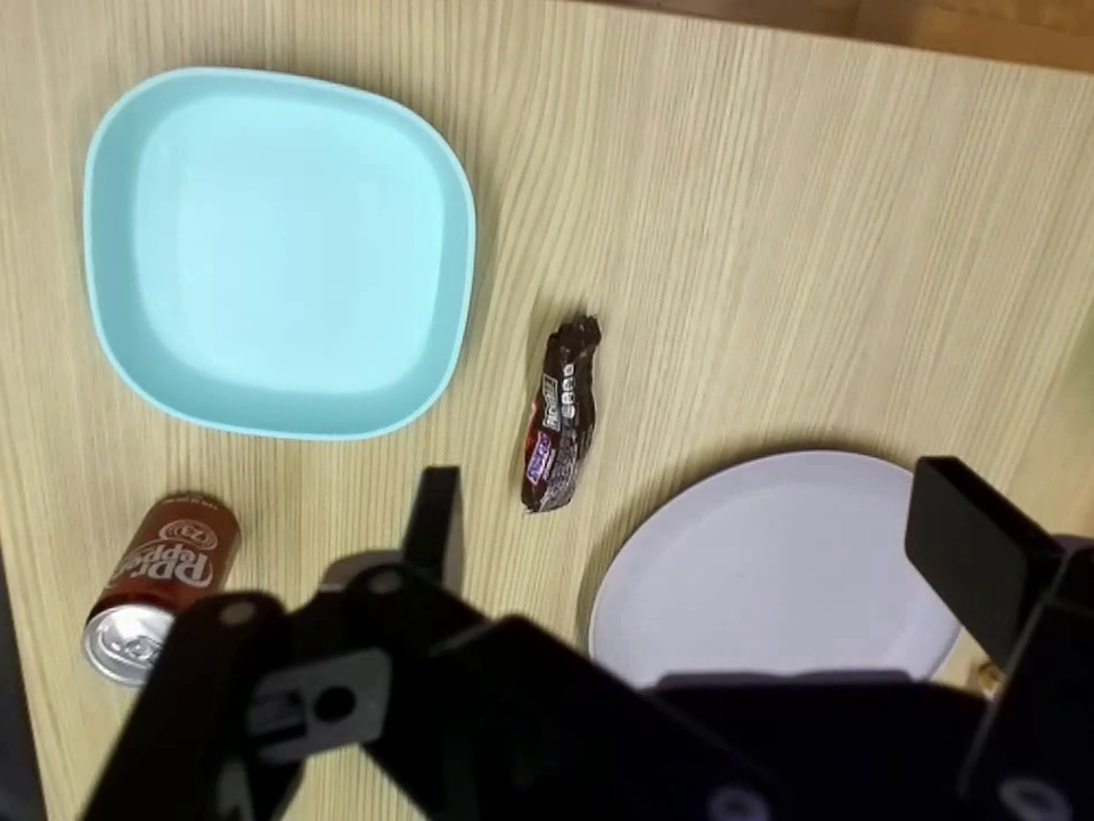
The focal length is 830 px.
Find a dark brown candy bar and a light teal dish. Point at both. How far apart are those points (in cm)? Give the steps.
Dark brown candy bar: at (561, 425), depth: about 47.3 cm
Light teal dish: at (282, 220), depth: about 43.3 cm
Offset across the image: about 18.2 cm
Depth offset = 47.3 - 43.3 = 4.0 cm
Straight-line distance = sqrt(offset across the image^2 + depth offset^2) = sqrt(18.2^2 + 4.0^2) = 18.6 cm
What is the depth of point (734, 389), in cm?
50.2
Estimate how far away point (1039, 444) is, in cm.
54.0
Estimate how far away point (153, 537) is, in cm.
45.3
